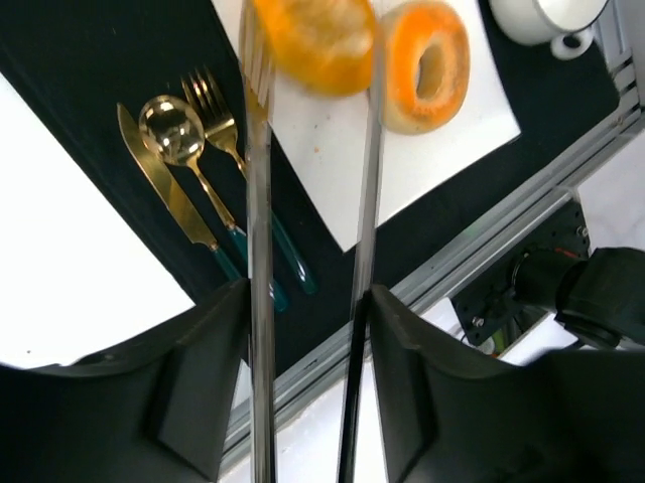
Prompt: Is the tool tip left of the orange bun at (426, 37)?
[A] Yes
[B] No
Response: A

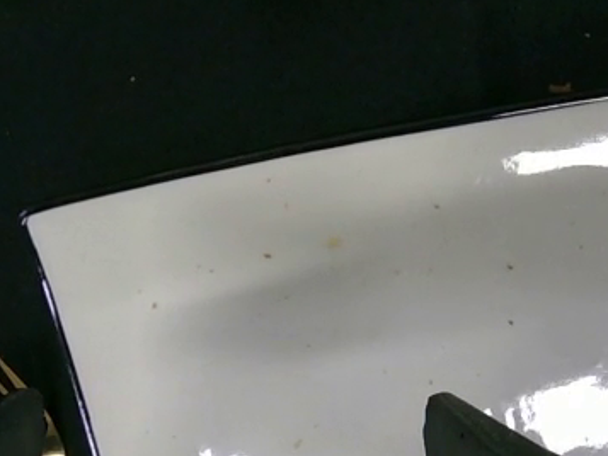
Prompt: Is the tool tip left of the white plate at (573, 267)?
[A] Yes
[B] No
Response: A

